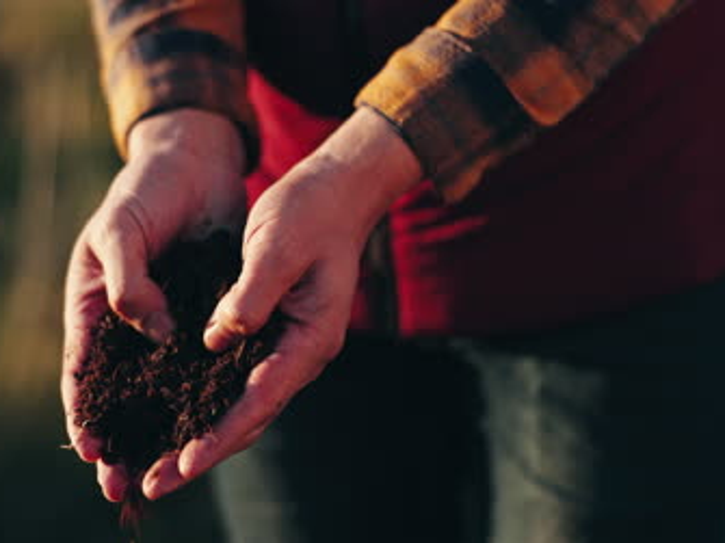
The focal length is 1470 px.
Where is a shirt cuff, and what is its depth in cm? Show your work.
Pixel: (449, 111)
Endpoints: (394, 53), (494, 163)
Span in pixels = sqrt((494 - 394)^2 + (163 - 53)^2) = 149 px
True span: about 7.5 cm
Distance = focal length * true span / span in pixels = 1470 * 7.5 / 149 = 74.0 cm
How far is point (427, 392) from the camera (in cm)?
86.5
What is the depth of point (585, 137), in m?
0.775
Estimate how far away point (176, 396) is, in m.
0.791
